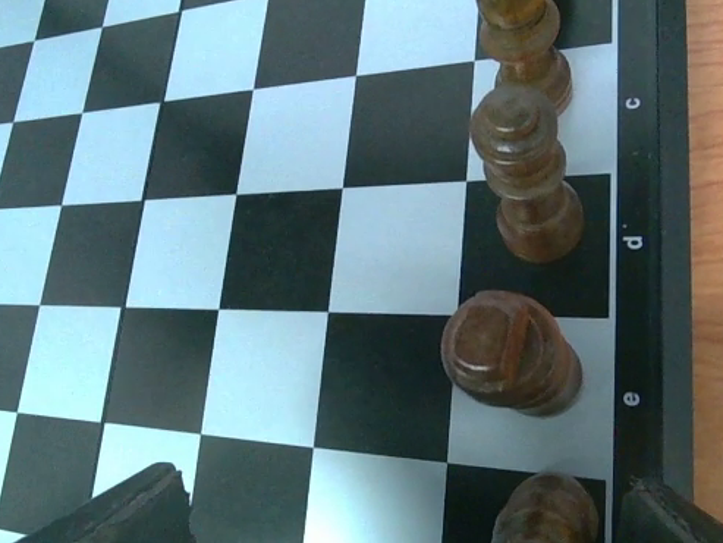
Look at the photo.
From the camera, how far is the spot at pixel [637, 77]? Tell me briefly. -> I'd estimate 12.3 cm.
What's the distance between the spot at pixel [637, 77] and the spot at pixel [211, 295]? Tell me briefly. -> Estimated: 11.5 cm.
Okay, the spot at pixel [483, 323] versus the spot at pixel [239, 307]: which one's closer to the camera? Tell me briefly. -> It's the spot at pixel [483, 323].
Which is the closer of the two, the spot at pixel [349, 213] or the spot at pixel [632, 363]? Tell me briefly. -> The spot at pixel [632, 363] sits closer.
What depth would a depth sensor at the camera report for the spot at pixel [144, 170]? Tell me briefly. -> Its depth is about 17.5 cm.
